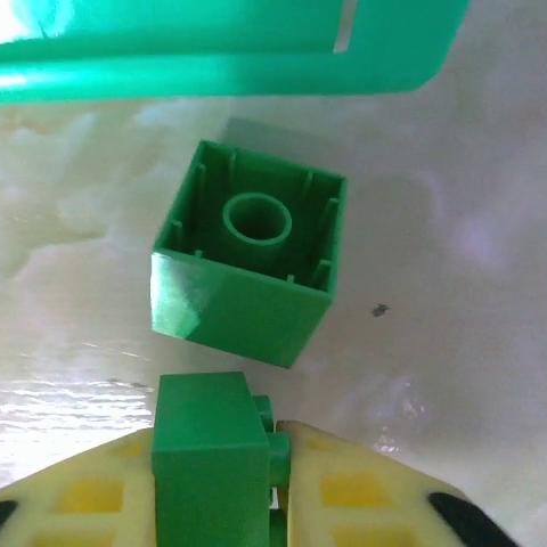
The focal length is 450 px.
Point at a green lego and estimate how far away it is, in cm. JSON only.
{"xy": [204, 438], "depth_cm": 7.3}
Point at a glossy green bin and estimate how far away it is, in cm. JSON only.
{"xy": [131, 68], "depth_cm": 6.9}
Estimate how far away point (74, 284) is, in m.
0.11
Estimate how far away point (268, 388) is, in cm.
10.9
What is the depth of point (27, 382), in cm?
11.5
